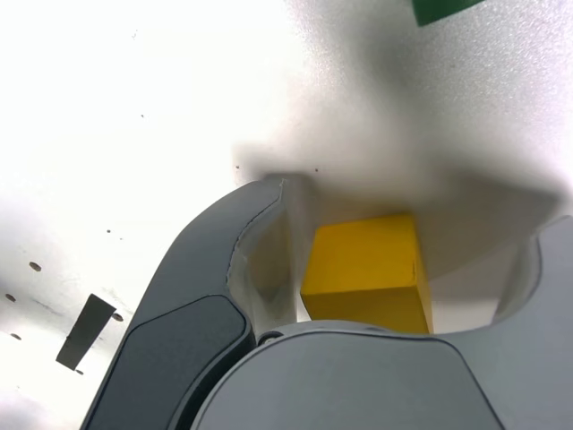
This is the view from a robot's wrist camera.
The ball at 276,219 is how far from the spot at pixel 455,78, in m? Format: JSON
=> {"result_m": null}
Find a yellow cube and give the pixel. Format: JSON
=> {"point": [367, 268]}
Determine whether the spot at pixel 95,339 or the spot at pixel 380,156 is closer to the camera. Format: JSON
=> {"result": "spot at pixel 380,156"}
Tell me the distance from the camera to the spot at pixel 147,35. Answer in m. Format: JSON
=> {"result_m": 0.124}
